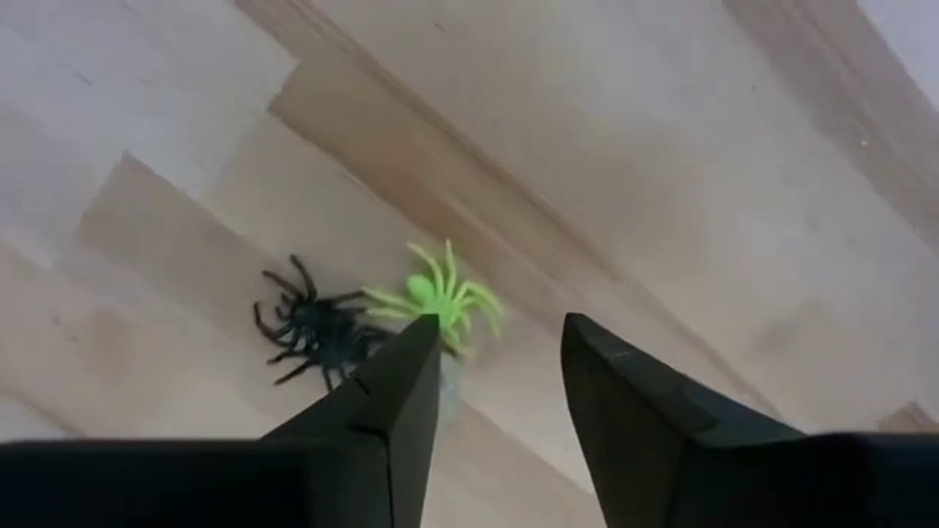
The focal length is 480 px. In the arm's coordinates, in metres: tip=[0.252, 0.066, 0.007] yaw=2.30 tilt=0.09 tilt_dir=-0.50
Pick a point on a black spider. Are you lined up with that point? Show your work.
Black spider: at (320, 335)
Where the gripper would land: (512, 309)
Error right in the image ≈ -0.050 m
Error up in the image ≈ -0.008 m
Image right, in the arm's axes = (cos(yaw), sin(yaw)) = (cos(2.30), sin(2.30)) = (-0.666, 0.746)
Image up, in the arm's axes = (-sin(yaw), cos(yaw)) = (-0.746, -0.666)
Move = error right × image right + error up × image up = -0.050 × (-0.666, 0.746) + (-0.008) × (-0.746, -0.666) = (0.039, -0.032) m
New position = tip + move = (0.252, 0.066) + (0.039, -0.032) = (0.291, 0.034) m
Length of the move = √(0.039² + (-0.032)²) = 0.050 m
Lined up (within 0.02 m)? 0.050 ≥ 0.02, so no
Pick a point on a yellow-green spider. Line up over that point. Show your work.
Yellow-green spider: at (442, 298)
Where the gripper would land: (512, 309)
Error right in the image ≈ -0.017 m
Error up in the image ≈ 0.003 m
Image right, in the arm's axes = (cos(yaw), sin(yaw)) = (cos(2.30), sin(2.30)) = (-0.666, 0.746)
Image up, in the arm's axes = (-sin(yaw), cos(yaw)) = (-0.746, -0.666)
Move = error right × image right + error up × image up = -0.017 × (-0.666, 0.746) + 0.003 × (-0.746, -0.666) = (0.009, -0.015) m
New position = tip + move = (0.252, 0.066) + (0.009, -0.015) = (0.261, 0.051) m
Length of the move = √(0.009² + (-0.015)²) = 0.017 m
Already lined up (within 0.02 m)? 0.017 < 0.02, so yes
